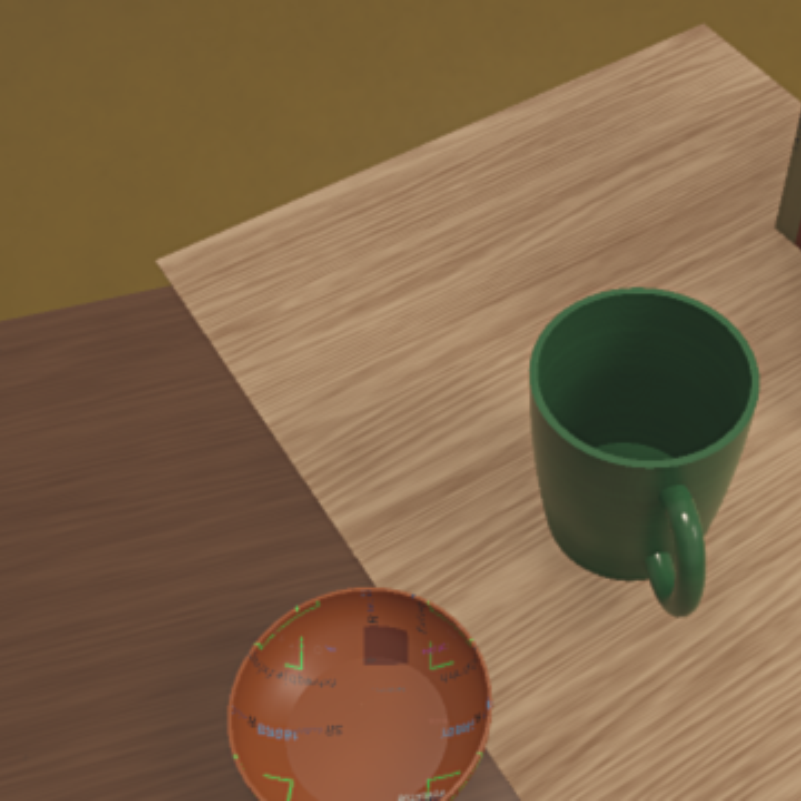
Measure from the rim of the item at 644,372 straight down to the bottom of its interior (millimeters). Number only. 82
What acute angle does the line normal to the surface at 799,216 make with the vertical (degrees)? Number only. 90
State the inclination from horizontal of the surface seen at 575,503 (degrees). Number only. 86
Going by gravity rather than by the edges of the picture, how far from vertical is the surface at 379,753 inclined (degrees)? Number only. 90
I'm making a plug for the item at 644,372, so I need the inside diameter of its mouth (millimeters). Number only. 72
